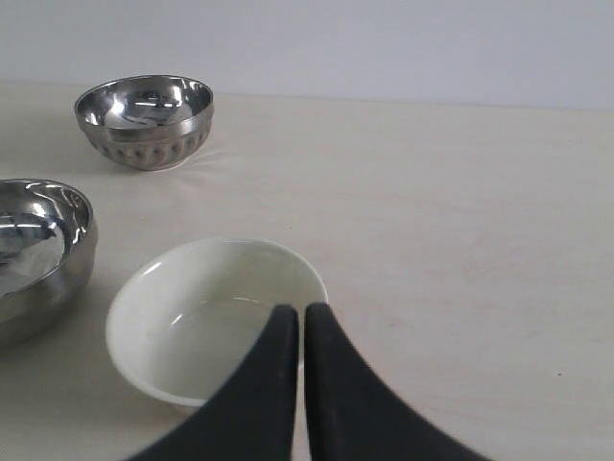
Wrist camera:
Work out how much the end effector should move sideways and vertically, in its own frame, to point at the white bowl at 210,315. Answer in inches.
The alignment correction needed for the white bowl at 210,315 in gripper coordinates is 2.6 inches left and 4.7 inches down.
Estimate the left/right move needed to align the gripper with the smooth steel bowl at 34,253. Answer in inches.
The left-right offset of the smooth steel bowl at 34,253 with respect to the end effector is 7.9 inches left.
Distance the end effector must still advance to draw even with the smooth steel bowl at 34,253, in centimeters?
In the pointing direction, the distance still to close between the jaws and the smooth steel bowl at 34,253 is 22.4 centimeters.
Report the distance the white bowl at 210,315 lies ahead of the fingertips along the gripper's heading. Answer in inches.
For the fingertips to be even with the white bowl at 210,315, the arm must advance 7.7 inches.
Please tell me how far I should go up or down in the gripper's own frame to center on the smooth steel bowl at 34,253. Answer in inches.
The TCP, moving up or down in the gripper frame to center on the smooth steel bowl at 34,253, needs to go 3.2 inches down.
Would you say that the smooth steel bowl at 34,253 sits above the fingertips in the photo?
Yes.
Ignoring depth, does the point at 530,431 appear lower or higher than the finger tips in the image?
In the image, the point at 530,431 appears lower than the finger tips.
